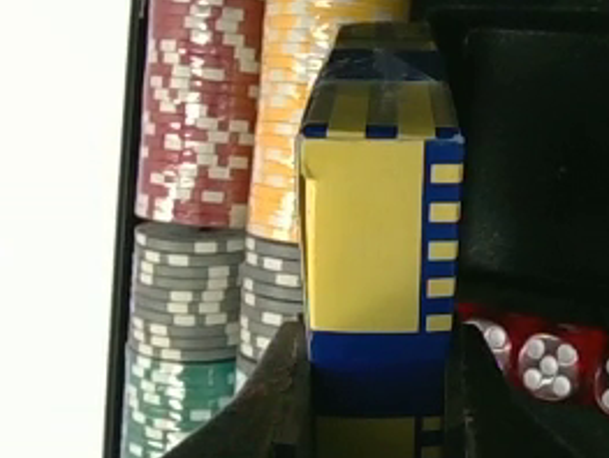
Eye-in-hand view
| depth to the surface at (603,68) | 21.6 cm |
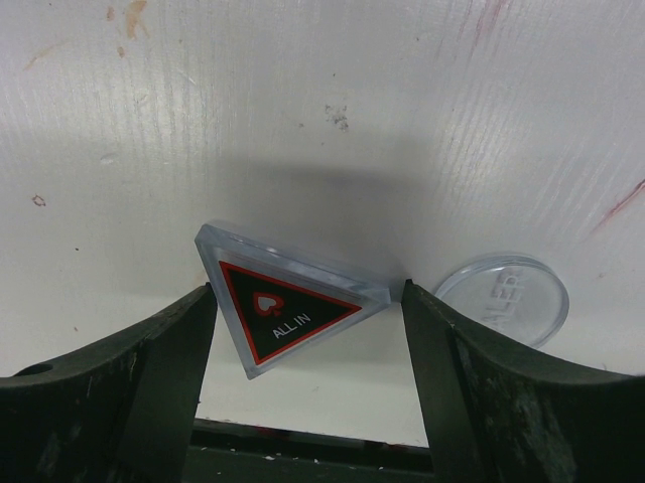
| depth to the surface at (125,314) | 16.3 cm |
